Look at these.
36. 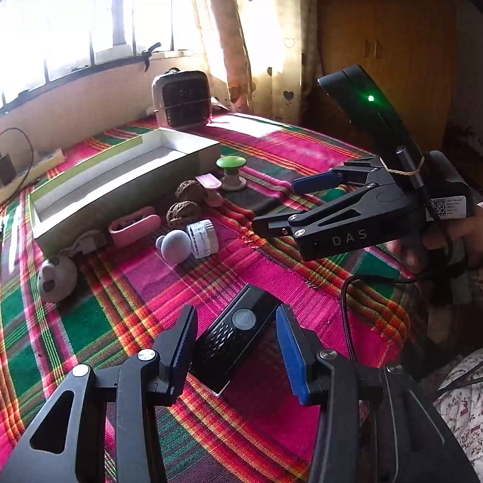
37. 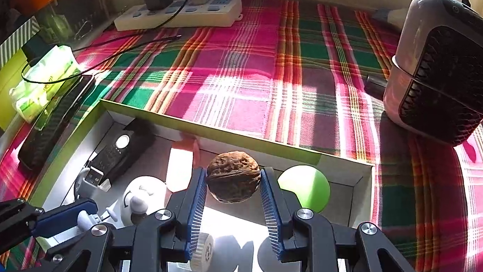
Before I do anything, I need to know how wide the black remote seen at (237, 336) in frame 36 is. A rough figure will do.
I'd estimate 1 inch.
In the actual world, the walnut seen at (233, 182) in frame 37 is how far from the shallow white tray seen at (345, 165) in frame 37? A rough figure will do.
About 3 inches.
